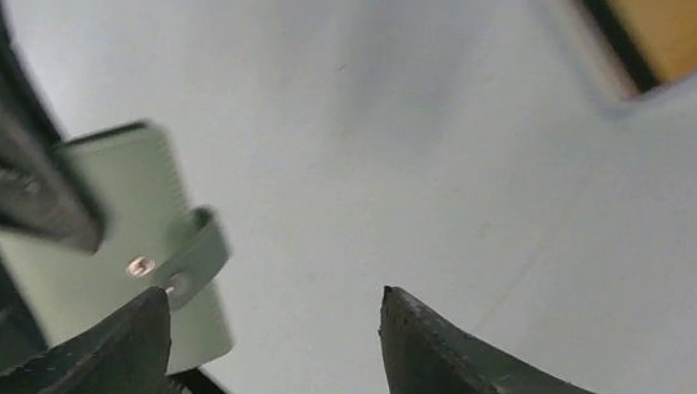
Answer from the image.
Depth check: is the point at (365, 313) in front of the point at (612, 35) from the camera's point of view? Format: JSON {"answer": false}
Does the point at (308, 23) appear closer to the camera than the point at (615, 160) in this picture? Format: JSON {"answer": false}
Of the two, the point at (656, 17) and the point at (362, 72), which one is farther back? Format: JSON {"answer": "point at (362, 72)"}
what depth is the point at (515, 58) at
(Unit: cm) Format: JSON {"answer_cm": 32.1}
